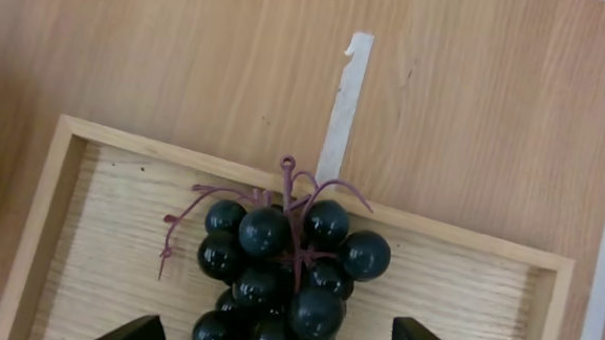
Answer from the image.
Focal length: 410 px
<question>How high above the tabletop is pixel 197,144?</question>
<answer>0.0 centimetres</answer>
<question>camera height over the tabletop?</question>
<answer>21.9 centimetres</answer>
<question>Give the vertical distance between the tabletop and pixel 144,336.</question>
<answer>11.0 centimetres</answer>
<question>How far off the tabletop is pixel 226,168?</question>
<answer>2.4 centimetres</answer>
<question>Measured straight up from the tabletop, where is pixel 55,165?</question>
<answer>2.3 centimetres</answer>
